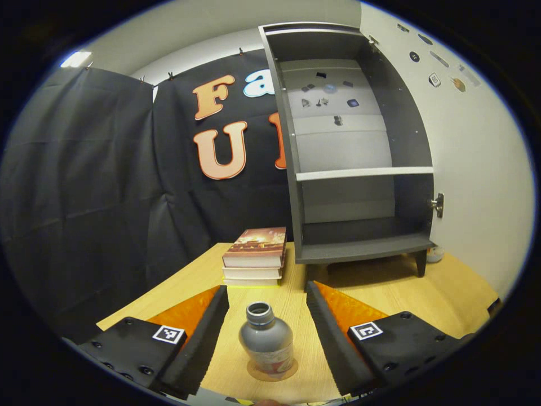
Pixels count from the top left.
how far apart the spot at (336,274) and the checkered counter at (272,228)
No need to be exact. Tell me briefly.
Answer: This photo doesn't show any checkered counter.
What's the z-distance of the spot at (333,267) from the camera? No need to be exact. Tell me briefly.
Answer: Close to 520 millimeters.
Give a pixel on a wooden counter, and its distance along the optical axis in mm.
Answer: (400,287), 326 millimeters
